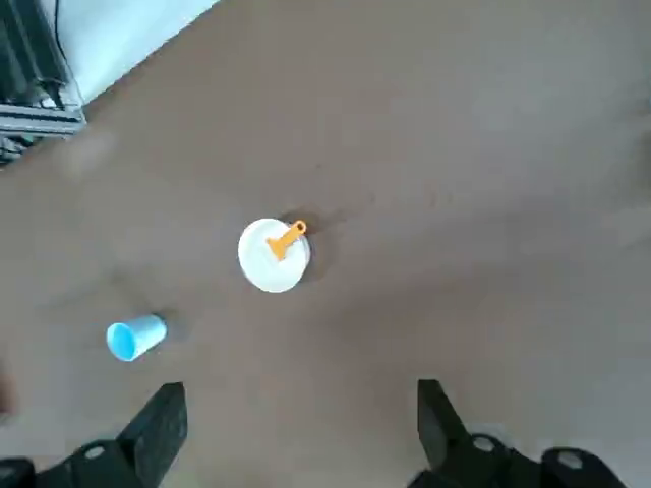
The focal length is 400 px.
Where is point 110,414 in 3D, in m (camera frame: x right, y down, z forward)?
(-0.530, 0.413, 0.956)

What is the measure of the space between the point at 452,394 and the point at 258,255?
14.71 inches

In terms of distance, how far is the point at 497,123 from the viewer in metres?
0.494

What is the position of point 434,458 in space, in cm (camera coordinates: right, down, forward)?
(3.2, 6.3, 11.5)

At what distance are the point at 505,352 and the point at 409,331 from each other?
0.445 feet

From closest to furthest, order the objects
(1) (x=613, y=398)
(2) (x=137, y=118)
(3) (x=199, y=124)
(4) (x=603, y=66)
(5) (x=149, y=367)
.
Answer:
1. (4) (x=603, y=66)
2. (1) (x=613, y=398)
3. (3) (x=199, y=124)
4. (2) (x=137, y=118)
5. (5) (x=149, y=367)

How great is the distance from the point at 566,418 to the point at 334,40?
61.6 centimetres

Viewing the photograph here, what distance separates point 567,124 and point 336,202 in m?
0.317

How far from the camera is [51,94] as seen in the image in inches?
30.47

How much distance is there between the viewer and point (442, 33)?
49.7cm

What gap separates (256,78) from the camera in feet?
2.017

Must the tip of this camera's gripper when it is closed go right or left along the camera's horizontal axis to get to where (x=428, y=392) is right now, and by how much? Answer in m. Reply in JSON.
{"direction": "right", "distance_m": 0.041}

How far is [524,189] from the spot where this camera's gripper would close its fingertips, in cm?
44.8

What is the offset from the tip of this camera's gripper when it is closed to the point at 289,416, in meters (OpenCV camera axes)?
(-0.061, 0.265, 0.578)

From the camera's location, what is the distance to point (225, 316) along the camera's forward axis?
0.745 meters

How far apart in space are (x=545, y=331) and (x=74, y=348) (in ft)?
3.340

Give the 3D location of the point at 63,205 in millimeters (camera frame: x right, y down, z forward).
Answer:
(-580, -88, 861)

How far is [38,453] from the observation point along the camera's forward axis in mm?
1138

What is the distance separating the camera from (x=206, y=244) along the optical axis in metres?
0.726

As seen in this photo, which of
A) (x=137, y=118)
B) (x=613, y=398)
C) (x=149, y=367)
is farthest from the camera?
(x=149, y=367)

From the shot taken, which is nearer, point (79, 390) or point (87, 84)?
point (87, 84)

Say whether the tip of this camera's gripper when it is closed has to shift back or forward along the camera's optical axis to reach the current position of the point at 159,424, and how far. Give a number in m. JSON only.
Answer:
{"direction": "back", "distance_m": 0.037}

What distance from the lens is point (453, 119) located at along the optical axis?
515 millimetres

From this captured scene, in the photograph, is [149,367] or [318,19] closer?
[318,19]

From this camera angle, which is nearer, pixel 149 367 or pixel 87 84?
pixel 87 84

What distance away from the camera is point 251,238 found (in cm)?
64.1

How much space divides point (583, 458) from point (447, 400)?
0.037 m
